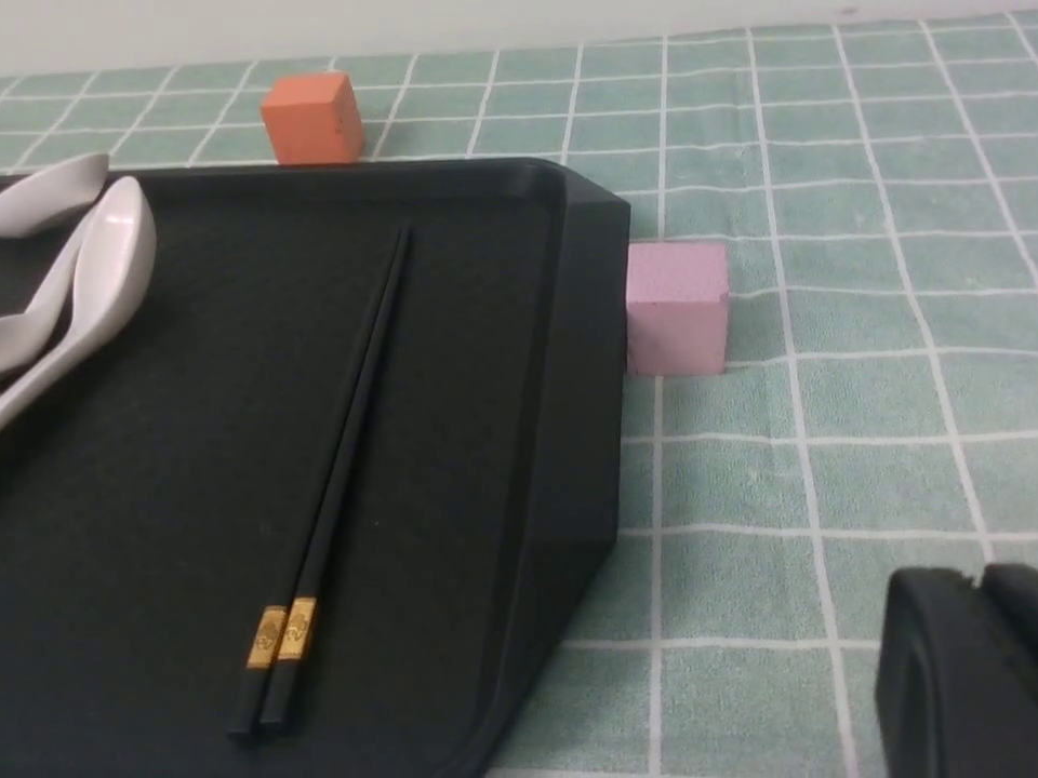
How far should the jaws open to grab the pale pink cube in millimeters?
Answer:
Probably around 34 millimeters.
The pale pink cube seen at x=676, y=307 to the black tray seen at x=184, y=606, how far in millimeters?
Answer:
182 millimeters or so.
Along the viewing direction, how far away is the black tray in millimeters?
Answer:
Around 295 millimeters.
